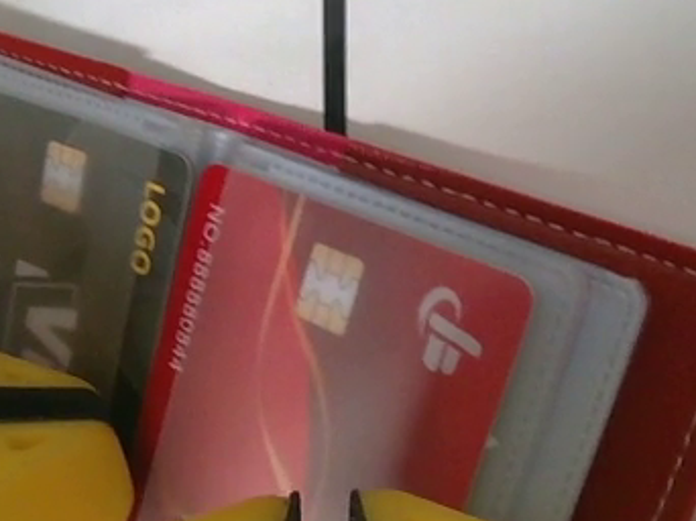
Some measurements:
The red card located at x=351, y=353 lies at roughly 10.9 cm from the camera.
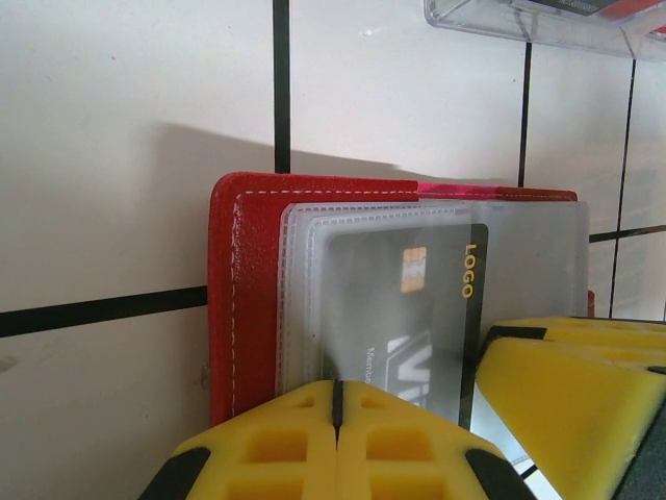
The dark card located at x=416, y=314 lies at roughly 10.5 cm from the camera.
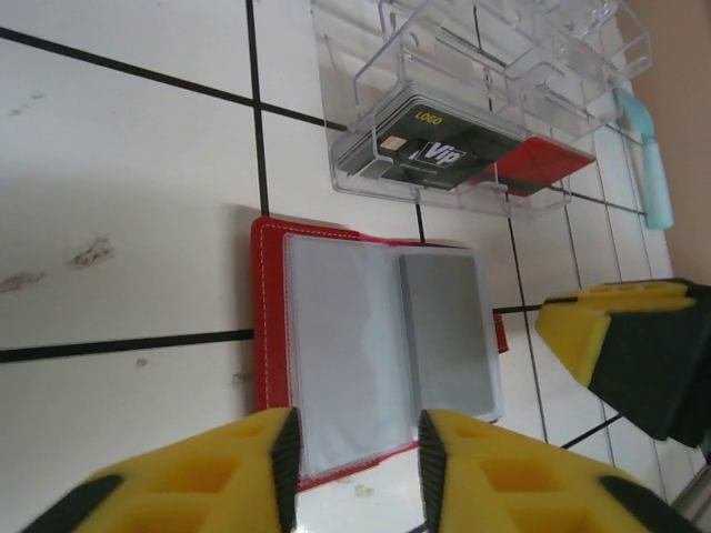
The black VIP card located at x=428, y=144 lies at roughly 21.0 cm from the camera.
